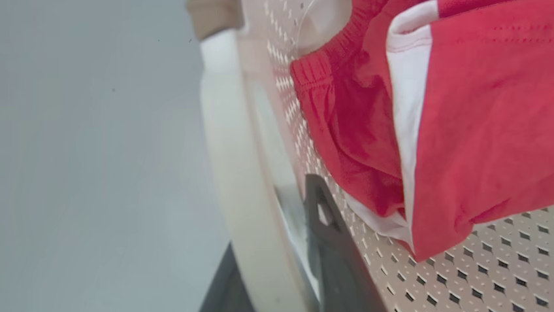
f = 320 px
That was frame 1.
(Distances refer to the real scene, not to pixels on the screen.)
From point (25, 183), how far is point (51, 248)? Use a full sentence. Between point (25, 183) and point (51, 248), the distance is 9.3cm.
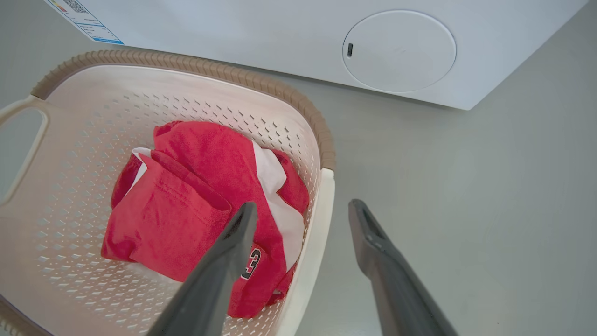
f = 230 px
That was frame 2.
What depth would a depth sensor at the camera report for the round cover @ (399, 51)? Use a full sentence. The round cover @ (399, 51) has a depth from the camera of 22.1cm.
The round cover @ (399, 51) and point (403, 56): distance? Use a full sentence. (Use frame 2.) Measured in 3D, the distance from the round cover @ (399, 51) to point (403, 56) is 0.8cm.
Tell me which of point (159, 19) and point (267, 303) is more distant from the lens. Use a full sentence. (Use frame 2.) Given point (159, 19) and point (267, 303), the farther one from the lens is point (159, 19).
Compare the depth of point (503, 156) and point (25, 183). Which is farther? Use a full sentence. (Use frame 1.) When point (503, 156) and point (25, 183) are compared by camera distance, the farther is point (25, 183).
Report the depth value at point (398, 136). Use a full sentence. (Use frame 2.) From where the picture was taken, point (398, 136) is about 30.6cm away.
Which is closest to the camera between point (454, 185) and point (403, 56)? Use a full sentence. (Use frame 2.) Looking at point (454, 185) and point (403, 56), what sits nearer the lens is point (403, 56).
